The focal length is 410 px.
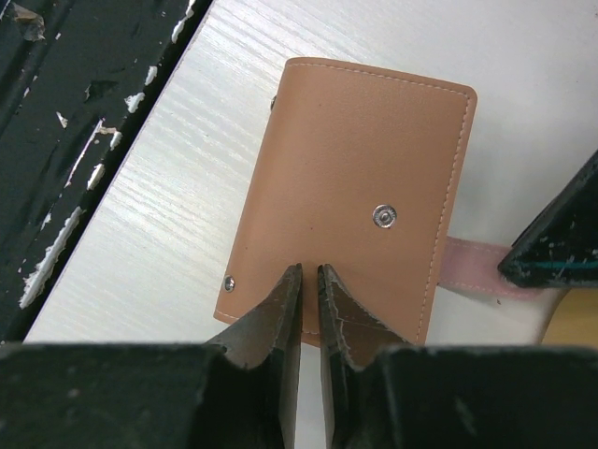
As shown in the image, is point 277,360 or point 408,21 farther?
point 408,21

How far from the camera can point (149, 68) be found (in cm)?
16.3

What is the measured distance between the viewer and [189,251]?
0.17 meters

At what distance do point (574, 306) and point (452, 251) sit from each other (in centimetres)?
5.5

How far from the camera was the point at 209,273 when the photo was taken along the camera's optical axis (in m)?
0.17

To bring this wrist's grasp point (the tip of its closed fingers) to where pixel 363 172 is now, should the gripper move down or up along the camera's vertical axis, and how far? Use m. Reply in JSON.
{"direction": "up", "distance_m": 0.036}

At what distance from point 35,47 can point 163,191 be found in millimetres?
73

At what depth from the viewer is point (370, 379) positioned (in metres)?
0.04

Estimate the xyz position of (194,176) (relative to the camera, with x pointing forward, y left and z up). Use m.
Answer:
(0.168, 0.043, 0.020)

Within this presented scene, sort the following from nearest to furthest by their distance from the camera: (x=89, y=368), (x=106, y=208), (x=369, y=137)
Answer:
(x=89, y=368), (x=369, y=137), (x=106, y=208)

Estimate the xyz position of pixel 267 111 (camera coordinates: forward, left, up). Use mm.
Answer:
(167, 13, 46)

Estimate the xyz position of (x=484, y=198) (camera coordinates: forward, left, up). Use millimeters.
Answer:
(175, -82, 11)

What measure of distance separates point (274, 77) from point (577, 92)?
134mm

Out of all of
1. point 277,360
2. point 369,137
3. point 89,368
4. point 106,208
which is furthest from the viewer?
point 106,208

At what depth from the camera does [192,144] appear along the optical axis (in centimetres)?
16.7

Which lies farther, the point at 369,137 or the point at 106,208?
the point at 106,208

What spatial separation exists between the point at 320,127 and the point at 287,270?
0.177ft

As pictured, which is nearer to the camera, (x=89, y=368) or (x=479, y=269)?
(x=89, y=368)

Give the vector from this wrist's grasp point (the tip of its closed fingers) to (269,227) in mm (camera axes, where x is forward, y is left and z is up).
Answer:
(1, 14, 16)

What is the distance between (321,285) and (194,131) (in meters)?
0.08

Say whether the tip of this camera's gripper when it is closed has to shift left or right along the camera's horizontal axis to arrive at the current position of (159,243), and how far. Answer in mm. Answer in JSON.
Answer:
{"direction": "left", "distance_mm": 61}

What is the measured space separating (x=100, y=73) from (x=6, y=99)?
37mm

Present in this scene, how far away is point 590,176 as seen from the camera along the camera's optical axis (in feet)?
0.40

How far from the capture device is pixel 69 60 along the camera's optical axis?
16.1 centimetres

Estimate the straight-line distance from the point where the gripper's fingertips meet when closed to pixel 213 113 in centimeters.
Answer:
7.5

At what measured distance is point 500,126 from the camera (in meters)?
0.17

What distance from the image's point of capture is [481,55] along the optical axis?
170 mm
